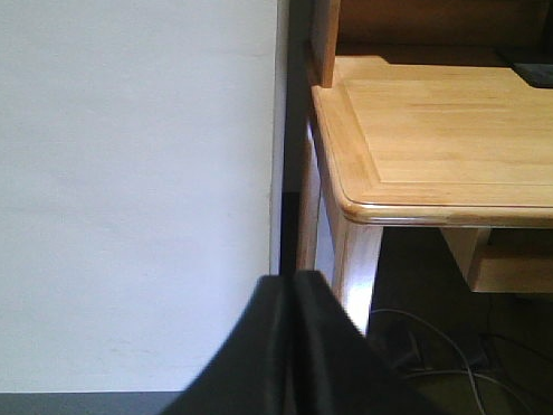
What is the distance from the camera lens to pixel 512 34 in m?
0.937

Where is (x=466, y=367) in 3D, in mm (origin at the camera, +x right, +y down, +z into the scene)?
(439, 368, 1304)

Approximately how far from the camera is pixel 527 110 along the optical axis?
2.334 ft

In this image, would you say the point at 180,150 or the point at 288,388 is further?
the point at 180,150

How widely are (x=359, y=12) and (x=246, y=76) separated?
29.5 centimetres

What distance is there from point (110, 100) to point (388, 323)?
3.113ft

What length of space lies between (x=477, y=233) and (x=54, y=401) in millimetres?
868

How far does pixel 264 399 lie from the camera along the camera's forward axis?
7.3cm

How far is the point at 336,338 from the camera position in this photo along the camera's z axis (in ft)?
0.297

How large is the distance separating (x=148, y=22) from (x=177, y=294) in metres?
0.459

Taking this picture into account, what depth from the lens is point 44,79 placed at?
0.732 meters

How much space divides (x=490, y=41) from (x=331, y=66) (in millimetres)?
367

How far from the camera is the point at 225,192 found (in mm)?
841

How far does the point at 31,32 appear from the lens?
69.6 cm

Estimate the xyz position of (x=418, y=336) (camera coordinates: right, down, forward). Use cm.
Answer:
(35.2, 31.7, 138.9)

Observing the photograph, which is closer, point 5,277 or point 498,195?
point 498,195

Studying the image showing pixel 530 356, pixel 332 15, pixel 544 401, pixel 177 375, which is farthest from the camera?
pixel 530 356

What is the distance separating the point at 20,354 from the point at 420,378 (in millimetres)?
833

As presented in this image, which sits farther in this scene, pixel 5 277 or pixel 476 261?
pixel 5 277

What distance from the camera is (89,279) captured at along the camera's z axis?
923 millimetres

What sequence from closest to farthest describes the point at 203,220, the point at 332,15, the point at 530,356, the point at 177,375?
1. the point at 332,15
2. the point at 203,220
3. the point at 177,375
4. the point at 530,356

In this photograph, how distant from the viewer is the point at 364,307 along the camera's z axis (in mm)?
609

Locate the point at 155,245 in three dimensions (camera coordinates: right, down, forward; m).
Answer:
(-0.191, 0.060, 0.891)
